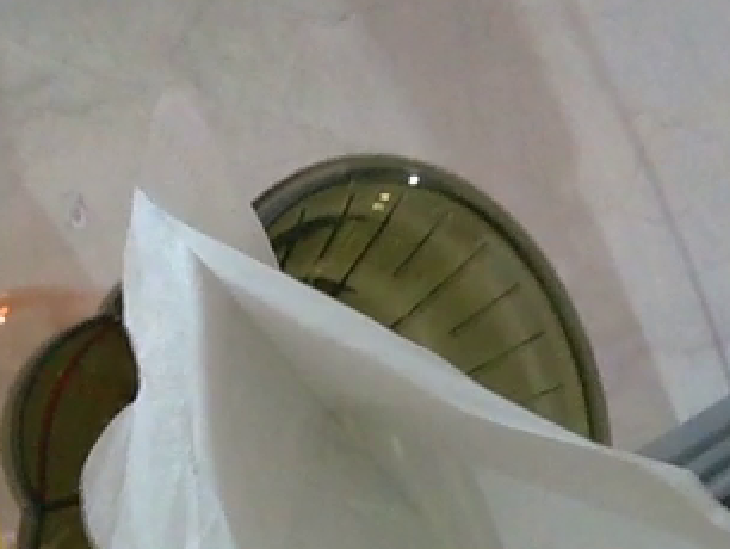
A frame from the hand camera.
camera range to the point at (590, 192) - 20.3 inches
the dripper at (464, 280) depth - 7.9 inches
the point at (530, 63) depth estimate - 19.7 inches
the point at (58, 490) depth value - 7.8 inches
